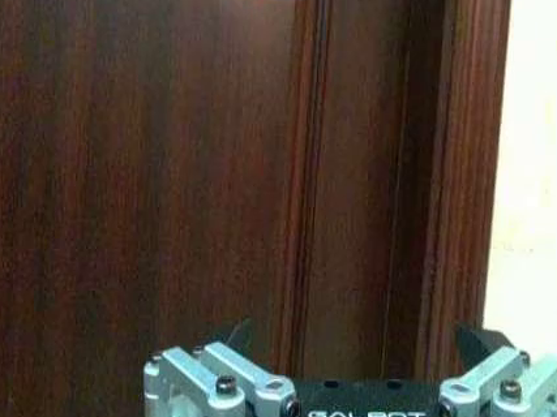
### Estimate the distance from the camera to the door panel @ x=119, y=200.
The door panel @ x=119, y=200 is at a depth of 20.6 inches.

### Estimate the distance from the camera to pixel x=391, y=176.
Pixel x=391, y=176 is at a depth of 22.3 inches.

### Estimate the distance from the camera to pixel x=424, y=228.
Pixel x=424, y=228 is at a depth of 19.3 inches.

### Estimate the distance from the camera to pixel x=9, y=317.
Pixel x=9, y=317 is at a depth of 20.4 inches.

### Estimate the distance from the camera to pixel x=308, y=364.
Pixel x=308, y=364 is at a depth of 22.6 inches.

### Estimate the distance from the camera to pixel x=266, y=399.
Pixel x=266, y=399 is at a depth of 4.9 inches.

